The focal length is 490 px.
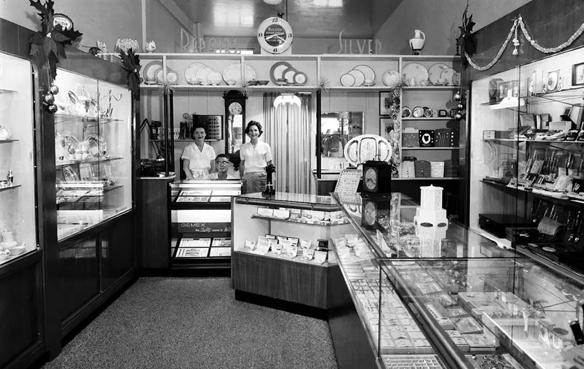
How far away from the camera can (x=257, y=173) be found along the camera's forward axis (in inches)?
282

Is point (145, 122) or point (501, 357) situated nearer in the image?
point (501, 357)

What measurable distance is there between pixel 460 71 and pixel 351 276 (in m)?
3.75

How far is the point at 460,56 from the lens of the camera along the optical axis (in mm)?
5918

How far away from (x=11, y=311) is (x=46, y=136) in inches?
46.3

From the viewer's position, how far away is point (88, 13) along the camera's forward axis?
5.78 meters

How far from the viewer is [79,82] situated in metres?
4.16

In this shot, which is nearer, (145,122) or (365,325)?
(365,325)

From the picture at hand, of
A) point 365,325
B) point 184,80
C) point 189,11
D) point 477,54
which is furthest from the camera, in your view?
point 189,11

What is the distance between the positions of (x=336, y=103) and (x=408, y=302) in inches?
294

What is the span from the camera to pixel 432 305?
1532mm

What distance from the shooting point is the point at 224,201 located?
5621mm

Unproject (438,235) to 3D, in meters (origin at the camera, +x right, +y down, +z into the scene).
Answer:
(0.66, 0.23, 2.24)

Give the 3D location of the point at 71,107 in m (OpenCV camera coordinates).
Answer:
(-1.82, -0.64, 4.08)

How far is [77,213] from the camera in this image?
4.16 meters

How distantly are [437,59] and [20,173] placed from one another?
4.89 metres

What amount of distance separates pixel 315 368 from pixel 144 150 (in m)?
5.40

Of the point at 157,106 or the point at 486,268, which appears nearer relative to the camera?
the point at 486,268

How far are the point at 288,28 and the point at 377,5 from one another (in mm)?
3748

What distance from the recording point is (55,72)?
3.43 meters

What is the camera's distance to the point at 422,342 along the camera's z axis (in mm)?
1671

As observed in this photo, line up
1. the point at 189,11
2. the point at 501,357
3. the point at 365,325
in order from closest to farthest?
1. the point at 501,357
2. the point at 365,325
3. the point at 189,11

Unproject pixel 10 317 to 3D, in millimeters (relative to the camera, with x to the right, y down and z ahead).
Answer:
(-1726, 811, 3023)
